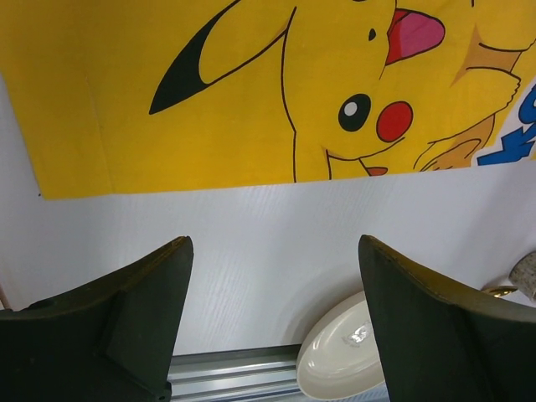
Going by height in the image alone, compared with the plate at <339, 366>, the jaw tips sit higher.
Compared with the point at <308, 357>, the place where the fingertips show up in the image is higher.
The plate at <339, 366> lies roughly 0.378 meters from the fingertips.
